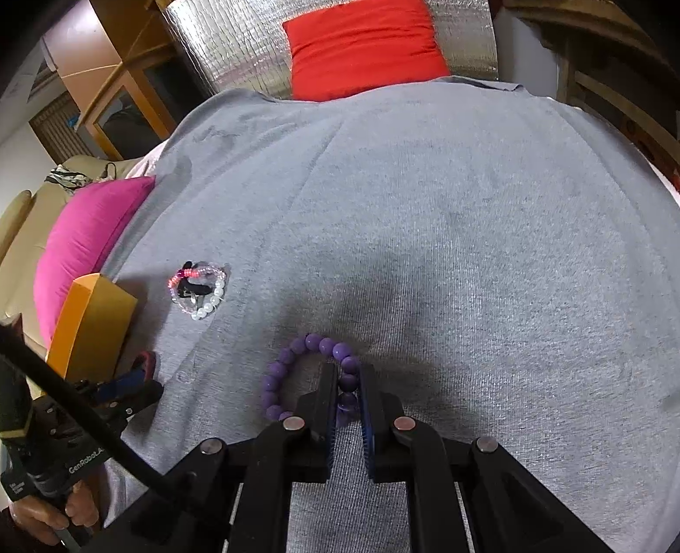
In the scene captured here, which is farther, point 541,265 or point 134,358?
point 134,358

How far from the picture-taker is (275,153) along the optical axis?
348 mm

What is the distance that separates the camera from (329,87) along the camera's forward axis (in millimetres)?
536

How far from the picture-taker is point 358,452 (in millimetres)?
109

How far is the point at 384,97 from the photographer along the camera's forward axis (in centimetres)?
38.5

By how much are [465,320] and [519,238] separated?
0.07 m

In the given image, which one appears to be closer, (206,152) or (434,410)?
(434,410)

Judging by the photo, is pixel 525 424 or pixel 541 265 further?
pixel 541 265

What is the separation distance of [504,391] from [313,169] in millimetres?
265

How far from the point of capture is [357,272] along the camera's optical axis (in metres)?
0.17

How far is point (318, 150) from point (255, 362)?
0.26m

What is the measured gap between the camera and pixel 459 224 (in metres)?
0.17

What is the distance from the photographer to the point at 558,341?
0.11m

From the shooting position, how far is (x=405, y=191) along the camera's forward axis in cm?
20.5

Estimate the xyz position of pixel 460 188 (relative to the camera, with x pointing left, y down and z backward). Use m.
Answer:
(-0.096, -0.072, -0.192)

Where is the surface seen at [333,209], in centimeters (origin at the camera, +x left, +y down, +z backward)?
(0.5, -5.6, -21.8)

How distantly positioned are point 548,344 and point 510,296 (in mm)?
36
